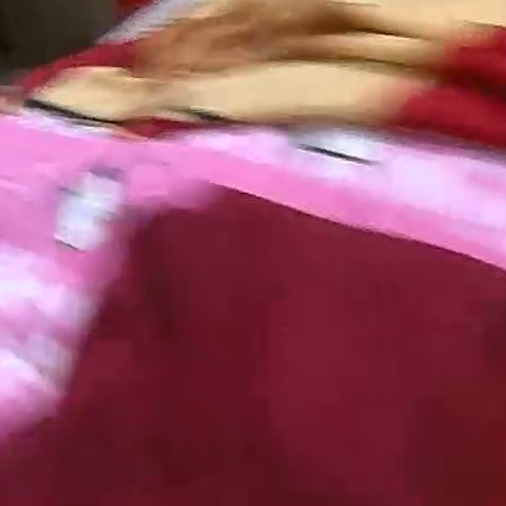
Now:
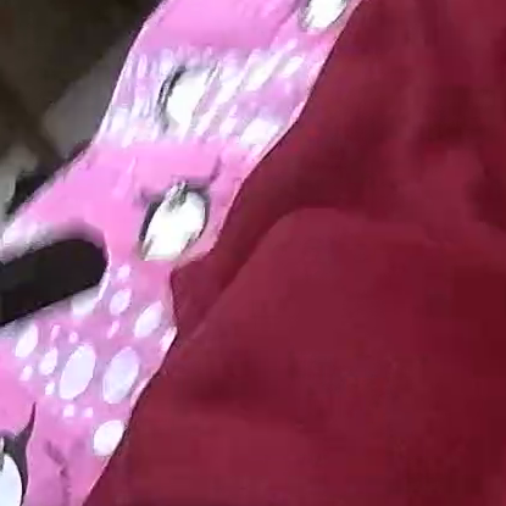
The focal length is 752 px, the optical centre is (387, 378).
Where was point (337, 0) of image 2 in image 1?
[92, 218]
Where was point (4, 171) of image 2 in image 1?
out of view
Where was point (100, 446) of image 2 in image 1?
out of view
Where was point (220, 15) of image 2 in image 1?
out of view
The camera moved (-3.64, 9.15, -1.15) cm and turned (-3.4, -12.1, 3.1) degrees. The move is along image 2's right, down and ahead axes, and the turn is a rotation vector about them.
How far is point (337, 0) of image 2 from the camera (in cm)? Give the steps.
In image 1: (92, 218)
Lens distortion: too large to triangulate
Depth by eye: about 31.4 cm
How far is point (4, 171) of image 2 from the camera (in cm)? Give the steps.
In image 1: out of view, so can't triangulate
Depth by eye: about 187.4 cm
